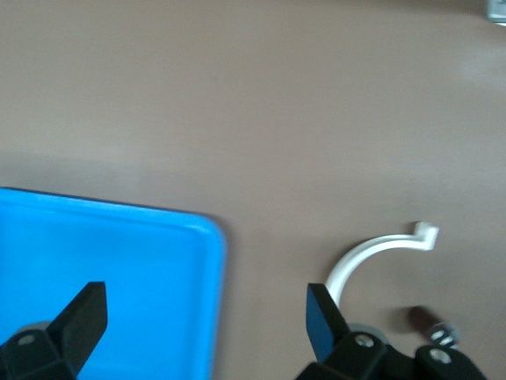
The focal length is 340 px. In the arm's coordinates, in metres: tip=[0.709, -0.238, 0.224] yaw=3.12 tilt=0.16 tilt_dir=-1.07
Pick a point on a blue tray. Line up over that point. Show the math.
Blue tray: at (25, 250)
Where the gripper would land: (235, 236)
Gap right in the picture: about -0.257 m
Gap up in the picture: about -0.016 m
Picture right, in the arm's axes = (cos(yaw), sin(yaw)) = (cos(3.12), sin(3.12)) = (-1.000, 0.022)
Picture up, in the arm's axes = (-sin(yaw), cos(yaw)) = (-0.022, -1.000)
Move = gap right * picture right + gap up * picture up = -0.257 * (-1.000, 0.022) + (-0.016) * (-0.022, -1.000) = (0.257, 0.010) m
Target = tip + move = (0.709, -0.238) + (0.257, 0.010) = (0.966, -0.228) m
Distance to move = sqrt(0.257^2 + 0.010^2) = 0.257 m
Lined up already (within 0.02 m)? 0.257 >= 0.02, so no
